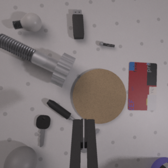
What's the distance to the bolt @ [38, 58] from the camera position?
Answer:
17.5 cm
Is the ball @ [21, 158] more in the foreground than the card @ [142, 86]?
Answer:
yes
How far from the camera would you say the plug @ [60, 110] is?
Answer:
20.0 cm
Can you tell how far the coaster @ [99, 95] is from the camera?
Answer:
21.5 cm
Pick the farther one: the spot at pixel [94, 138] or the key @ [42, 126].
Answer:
the key @ [42, 126]
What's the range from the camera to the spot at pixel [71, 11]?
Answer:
21.5 cm
